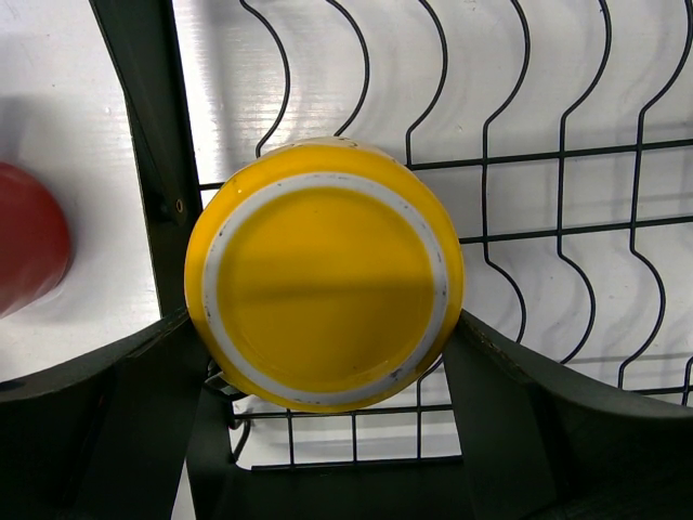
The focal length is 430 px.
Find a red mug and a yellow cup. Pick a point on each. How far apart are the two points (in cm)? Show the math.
Red mug: at (35, 235), depth ≈ 20.9 cm
Yellow cup: at (326, 270), depth ≈ 12.3 cm
Offset across the image ≈ 15.0 cm
Depth offset = 20.9 - 12.3 = 8.6 cm
Straight-line distance = √(offset across the image² + depth offset²) = √(15.0² + 8.6²) = 17.3 cm
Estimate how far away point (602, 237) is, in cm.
23.0
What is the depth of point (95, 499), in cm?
8.0
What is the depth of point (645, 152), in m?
0.22
